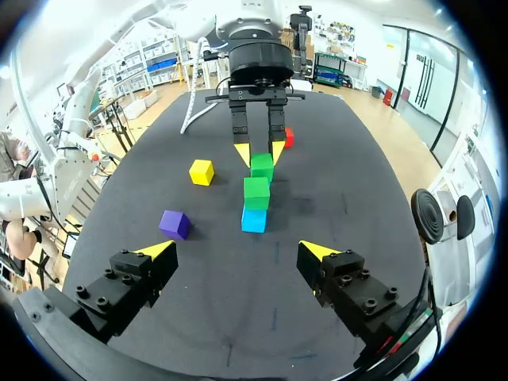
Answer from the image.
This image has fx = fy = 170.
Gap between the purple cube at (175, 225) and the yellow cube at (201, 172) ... 7.2 centimetres
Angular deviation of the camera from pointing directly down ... 37 degrees
